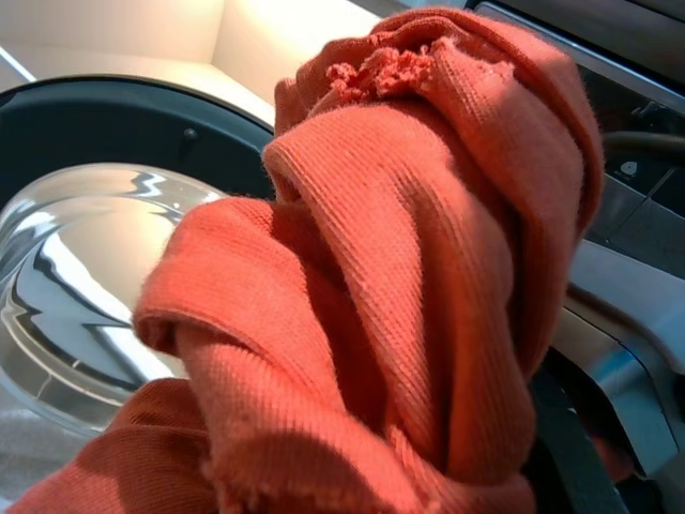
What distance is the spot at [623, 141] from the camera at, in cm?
around 30.2cm
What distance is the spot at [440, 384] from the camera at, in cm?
around 6.6cm
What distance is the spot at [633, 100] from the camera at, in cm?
around 29.3cm
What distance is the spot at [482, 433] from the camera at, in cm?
around 6.3cm
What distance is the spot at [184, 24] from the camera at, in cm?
around 75.9cm
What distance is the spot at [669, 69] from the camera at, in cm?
around 27.8cm
